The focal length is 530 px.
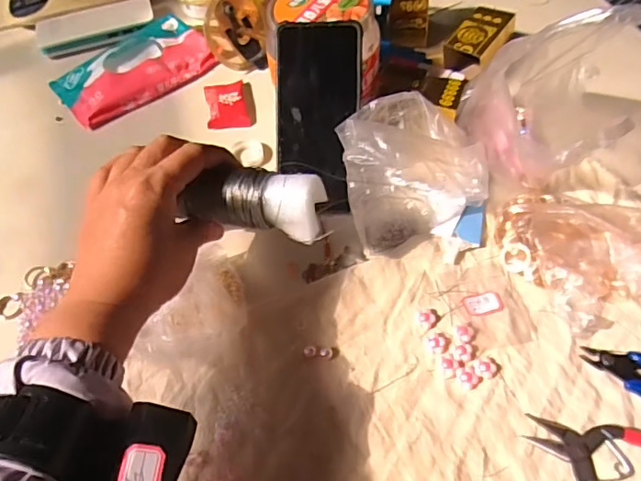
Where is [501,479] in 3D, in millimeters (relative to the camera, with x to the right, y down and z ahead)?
(115, 152, 336)

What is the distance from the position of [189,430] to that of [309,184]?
16.5 cm

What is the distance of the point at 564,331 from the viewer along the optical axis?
1.271ft

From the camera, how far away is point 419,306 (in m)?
0.411

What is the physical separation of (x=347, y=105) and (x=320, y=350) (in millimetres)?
211

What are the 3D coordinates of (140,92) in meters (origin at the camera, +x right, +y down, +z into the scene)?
(-0.196, -0.162, 0.579)

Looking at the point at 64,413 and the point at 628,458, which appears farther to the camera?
the point at 628,458

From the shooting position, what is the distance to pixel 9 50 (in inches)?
25.98

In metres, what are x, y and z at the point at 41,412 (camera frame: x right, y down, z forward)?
(-0.128, 0.079, 0.244)

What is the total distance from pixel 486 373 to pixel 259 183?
8.13 inches

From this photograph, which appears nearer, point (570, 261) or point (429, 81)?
point (570, 261)

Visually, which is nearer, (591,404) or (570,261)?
(591,404)

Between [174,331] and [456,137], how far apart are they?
273mm

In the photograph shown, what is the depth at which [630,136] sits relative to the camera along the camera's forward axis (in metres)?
0.504

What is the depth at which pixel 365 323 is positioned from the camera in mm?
407

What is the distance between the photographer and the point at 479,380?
0.371 meters

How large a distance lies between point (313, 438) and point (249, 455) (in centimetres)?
4.4

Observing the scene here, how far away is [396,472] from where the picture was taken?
34.3cm

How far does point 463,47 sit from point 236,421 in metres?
0.415

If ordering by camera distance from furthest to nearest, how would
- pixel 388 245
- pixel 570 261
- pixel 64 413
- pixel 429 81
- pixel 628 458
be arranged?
1. pixel 429 81
2. pixel 388 245
3. pixel 570 261
4. pixel 628 458
5. pixel 64 413

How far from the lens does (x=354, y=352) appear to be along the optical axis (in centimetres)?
39.3

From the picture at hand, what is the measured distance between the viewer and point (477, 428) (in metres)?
0.356

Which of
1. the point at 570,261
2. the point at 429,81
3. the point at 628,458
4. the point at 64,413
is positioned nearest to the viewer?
the point at 64,413
